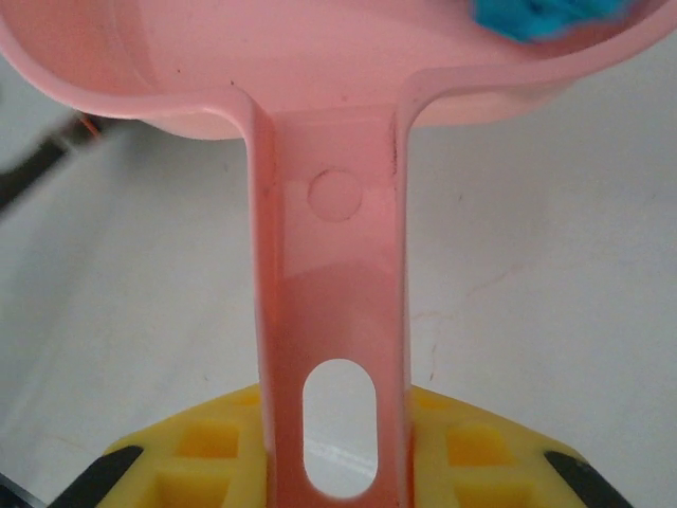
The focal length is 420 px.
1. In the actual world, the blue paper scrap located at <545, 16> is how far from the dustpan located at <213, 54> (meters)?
roughly 0.079 m
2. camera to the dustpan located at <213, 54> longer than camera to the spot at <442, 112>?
yes
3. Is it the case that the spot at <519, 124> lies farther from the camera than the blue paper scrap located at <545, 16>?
yes
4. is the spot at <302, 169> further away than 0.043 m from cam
yes
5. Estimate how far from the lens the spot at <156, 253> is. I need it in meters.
It's roughly 0.321 m from the lens.
